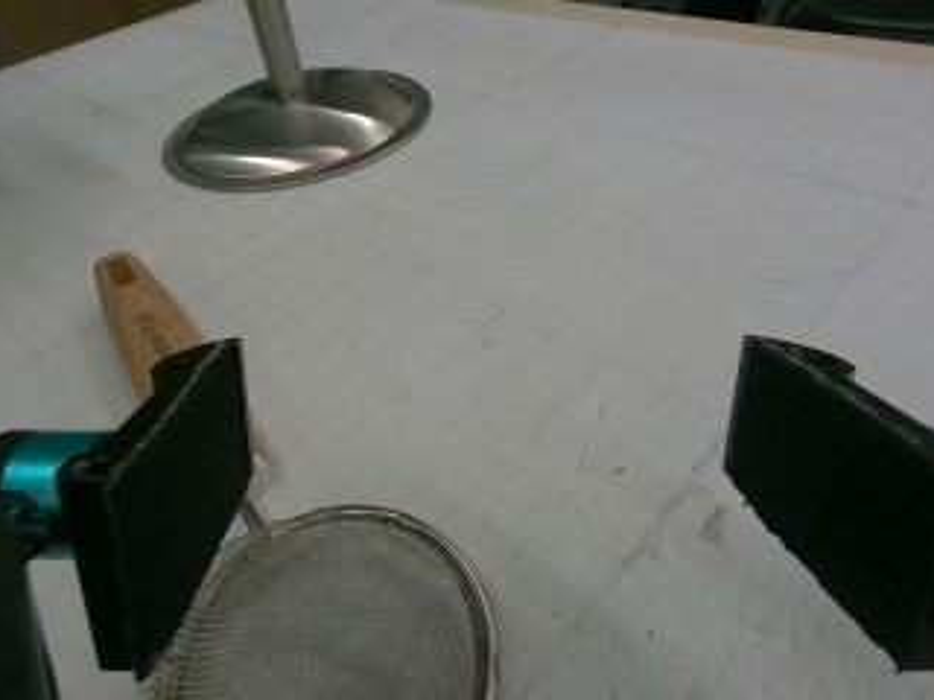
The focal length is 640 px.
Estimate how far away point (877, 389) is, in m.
0.17
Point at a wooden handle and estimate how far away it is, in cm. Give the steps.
Pixel: (150, 328)
Opposite edges: (115, 334), (170, 294)
Size in the image = √((170 - 115)² + (334 - 294)²) = 68 px
True size ≈ 2.1 cm
Distance from the camera = focal length × true size / size in the image = 640 × 2.1 / 68 = 19.8 cm
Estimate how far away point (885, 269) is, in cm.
20.4
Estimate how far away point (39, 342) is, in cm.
23.4
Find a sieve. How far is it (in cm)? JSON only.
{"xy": [340, 611], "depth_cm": 14.4}
